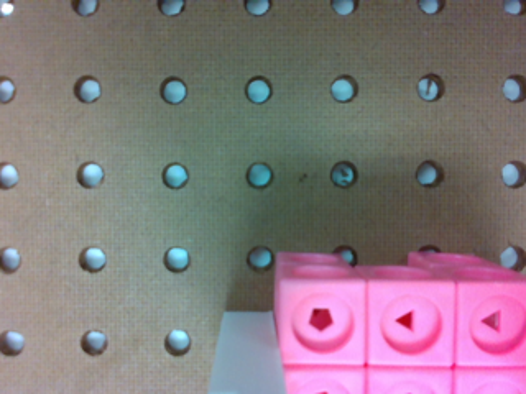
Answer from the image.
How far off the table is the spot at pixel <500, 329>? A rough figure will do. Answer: 0.04 meters
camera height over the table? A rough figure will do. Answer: 0.15 meters
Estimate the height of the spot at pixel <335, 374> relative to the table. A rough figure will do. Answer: 0.04 meters
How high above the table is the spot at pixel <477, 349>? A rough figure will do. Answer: 0.04 meters
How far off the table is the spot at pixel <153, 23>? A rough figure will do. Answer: 0.00 meters
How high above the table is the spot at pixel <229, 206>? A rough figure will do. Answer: 0.00 meters
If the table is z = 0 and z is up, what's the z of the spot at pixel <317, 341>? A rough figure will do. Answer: 0.04 meters
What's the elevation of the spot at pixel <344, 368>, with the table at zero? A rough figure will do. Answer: 0.04 meters
